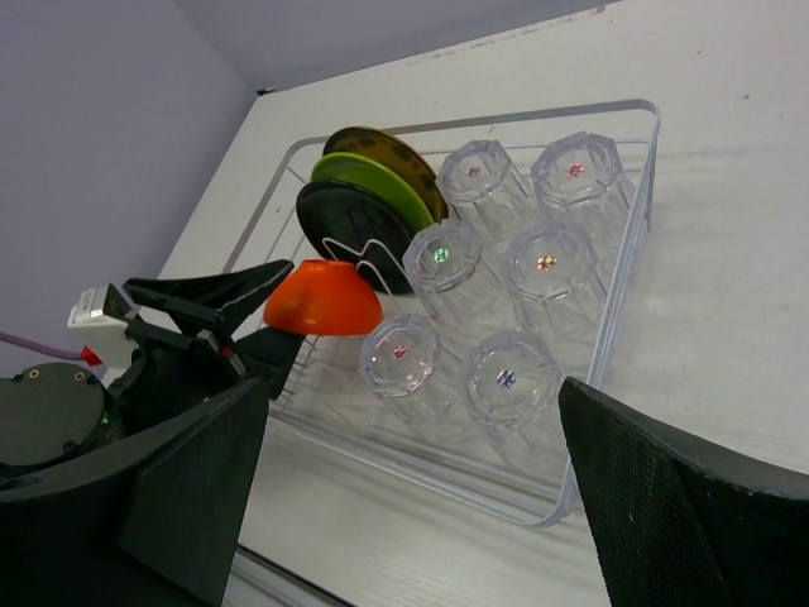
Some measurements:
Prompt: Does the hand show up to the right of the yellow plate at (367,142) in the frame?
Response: Yes.

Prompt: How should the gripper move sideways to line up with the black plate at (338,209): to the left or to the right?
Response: Left.

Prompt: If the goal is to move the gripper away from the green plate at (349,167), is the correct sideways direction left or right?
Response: Right.

